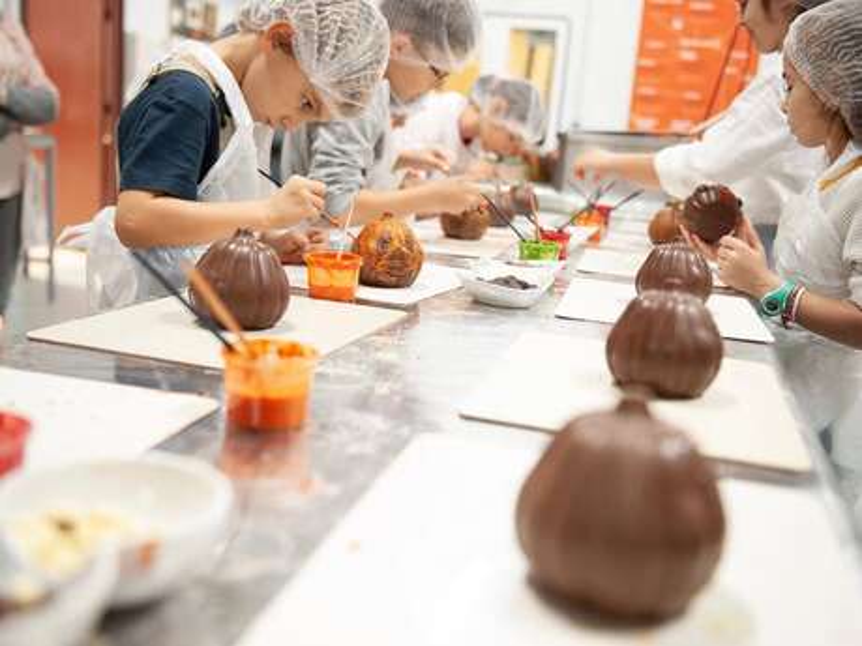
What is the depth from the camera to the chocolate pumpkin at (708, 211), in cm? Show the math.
Edge pixels: (712, 184), (712, 246)
Actual span across the line of sight ≈ 17.8 cm
Span in the image = 246 - 184 = 62 px
Focal length ≈ 850 px
Distance = focal length × actual span / span in the image = 850 × 17.8 / 62 = 244.0 cm
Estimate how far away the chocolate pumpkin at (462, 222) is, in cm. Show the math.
Edge pixels: (442, 231), (490, 219)
Actual span across the line of sight ≈ 16.6 cm
Span in the image = √((490 - 442)² + (231 - 219)²) = 49 px
Distance = focal length × actual span / span in the image = 850 × 16.6 / 49 = 288.0 cm
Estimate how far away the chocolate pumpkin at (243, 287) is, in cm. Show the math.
Edge pixels: (215, 242), (276, 324)
Actual span across the line of sight ≈ 17.0 cm
Span in the image = √((276 - 215)² + (324 - 242)²) = 102 px
Distance = focal length × actual span / span in the image = 850 × 17.0 / 102 = 141.7 cm
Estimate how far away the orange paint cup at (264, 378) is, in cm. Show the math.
Edge pixels: (223, 373), (314, 373)
Actual span across the line of sight ≈ 10.5 cm
Span in the image = 314 - 223 = 91 px
Distance = focal length × actual span / span in the image = 850 × 10.5 / 91 = 98.1 cm
